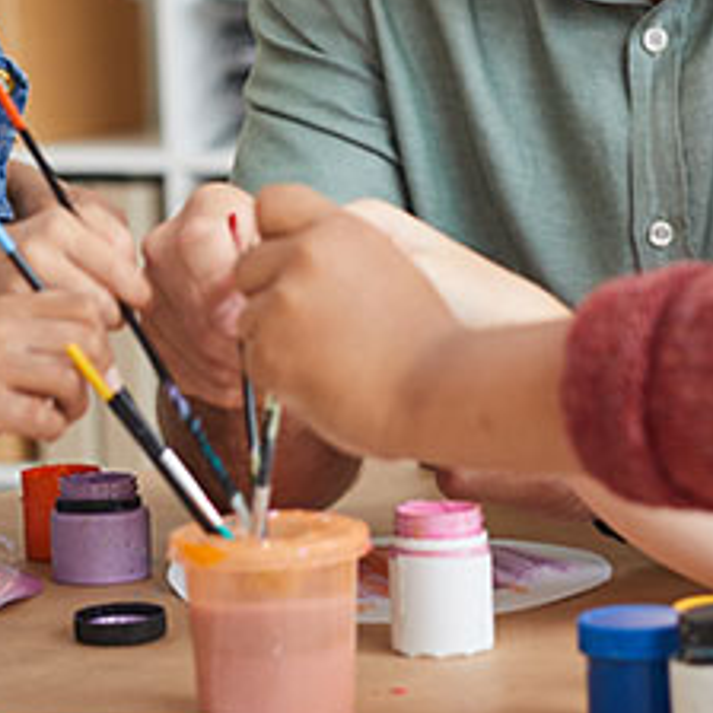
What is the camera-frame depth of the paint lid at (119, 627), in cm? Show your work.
Edge pixels: (72, 624), (167, 624)
Physical size across the view ≈ 4.6 cm
Size in the image = 167 - 72 = 95 px
Focal length ≈ 2660 px
Distance from the camera = focal length * physical size / size in the image = 2660 * 4.6 / 95 = 128.8 cm
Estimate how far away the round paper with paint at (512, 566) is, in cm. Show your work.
Edge pixels: (165, 580), (611, 580)
Physical size across the view ≈ 23.4 cm
Size in the image = 611 - 165 = 446 px
Distance from the camera = focal length * physical size / size in the image = 2660 * 23.4 / 446 = 139.6 cm
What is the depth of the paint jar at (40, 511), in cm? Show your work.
Edge pixels: (82, 463), (28, 564)
Physical size across the view ≈ 6.5 cm
Size in the image = sqrt((82 - 28)^2 + (564 - 463)^2) = 115 px
Distance from the camera = focal length * physical size / size in the image = 2660 * 6.5 / 115 = 150.3 cm
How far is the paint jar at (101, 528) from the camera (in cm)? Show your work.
Edge pixels: (99, 469), (99, 587)
Physical size across the view ≈ 6.3 cm
Size in the image = 587 - 469 = 118 px
Distance from the camera = focal length * physical size / size in the image = 2660 * 6.3 / 118 = 142.0 cm
